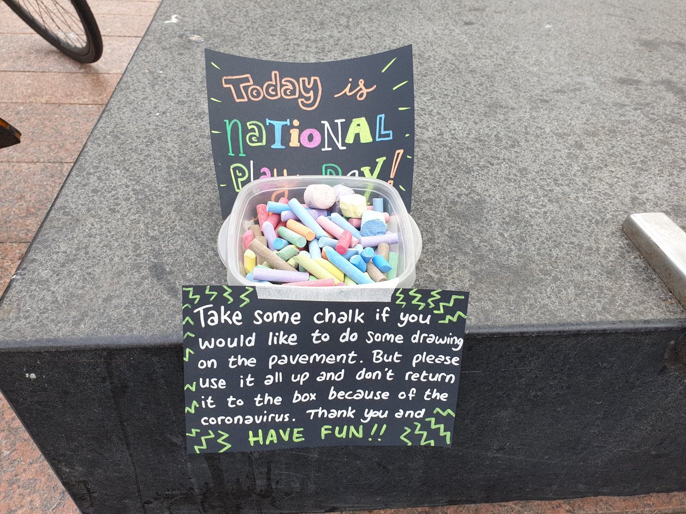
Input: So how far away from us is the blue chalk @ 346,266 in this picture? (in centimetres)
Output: Roughly 87.9 centimetres.
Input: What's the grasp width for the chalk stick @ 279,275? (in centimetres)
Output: About 1.3 centimetres across.
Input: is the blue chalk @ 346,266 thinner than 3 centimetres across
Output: Yes
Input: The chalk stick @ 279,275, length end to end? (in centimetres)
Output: It comes to about 5.8 centimetres.
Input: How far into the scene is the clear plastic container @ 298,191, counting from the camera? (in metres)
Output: Its depth is about 0.997 metres.
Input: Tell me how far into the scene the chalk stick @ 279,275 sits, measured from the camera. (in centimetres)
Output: The depth is 87.0 centimetres.
